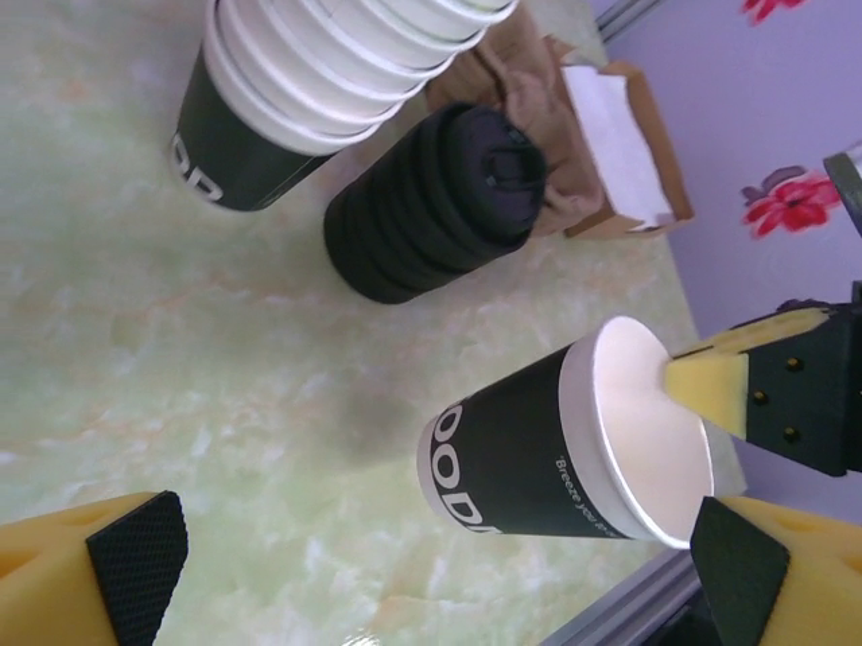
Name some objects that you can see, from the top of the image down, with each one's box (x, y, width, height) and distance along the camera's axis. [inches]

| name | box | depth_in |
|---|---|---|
| brown cloth | [426, 5, 179, 232] | 18.1 |
| cardboard box | [566, 62, 129, 176] | 20.6 |
| white paper | [563, 66, 112, 164] | 24.0 |
| black ribbed bottle | [325, 104, 222, 200] | 10.6 |

